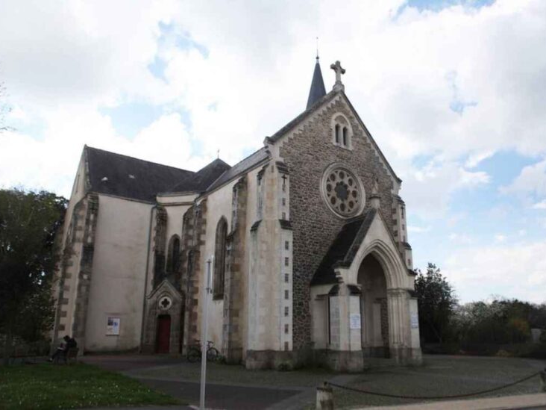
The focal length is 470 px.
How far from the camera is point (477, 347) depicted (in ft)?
97.1

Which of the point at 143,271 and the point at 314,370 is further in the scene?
the point at 143,271

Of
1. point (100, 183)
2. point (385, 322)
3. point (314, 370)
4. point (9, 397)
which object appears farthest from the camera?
point (100, 183)

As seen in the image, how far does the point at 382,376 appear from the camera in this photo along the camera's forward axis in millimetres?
16294

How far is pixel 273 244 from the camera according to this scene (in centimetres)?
1959

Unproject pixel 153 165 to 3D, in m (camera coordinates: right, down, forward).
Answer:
(-9.04, -2.99, 35.20)

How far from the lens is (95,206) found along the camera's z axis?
27.7 m

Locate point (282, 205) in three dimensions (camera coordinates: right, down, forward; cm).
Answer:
(40, 3, 1997)

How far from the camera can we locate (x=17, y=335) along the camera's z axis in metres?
19.8

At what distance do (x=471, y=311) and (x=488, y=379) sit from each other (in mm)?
41531

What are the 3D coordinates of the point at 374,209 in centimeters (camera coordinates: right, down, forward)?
(459, 20, 2096)

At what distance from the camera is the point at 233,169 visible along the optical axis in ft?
92.8

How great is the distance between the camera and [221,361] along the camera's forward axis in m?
20.3

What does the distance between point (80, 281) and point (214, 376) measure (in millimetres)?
13226

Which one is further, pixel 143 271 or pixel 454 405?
pixel 143 271

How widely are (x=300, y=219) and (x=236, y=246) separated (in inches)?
124

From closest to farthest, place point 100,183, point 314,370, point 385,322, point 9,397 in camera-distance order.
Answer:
point 9,397 → point 314,370 → point 385,322 → point 100,183

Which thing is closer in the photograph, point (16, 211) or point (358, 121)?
point (16, 211)

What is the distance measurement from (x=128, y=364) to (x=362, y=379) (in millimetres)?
9861

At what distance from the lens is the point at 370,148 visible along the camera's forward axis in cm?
2540

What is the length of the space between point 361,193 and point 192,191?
11.2 meters

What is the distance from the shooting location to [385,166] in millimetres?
25845

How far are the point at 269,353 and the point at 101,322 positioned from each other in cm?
1298
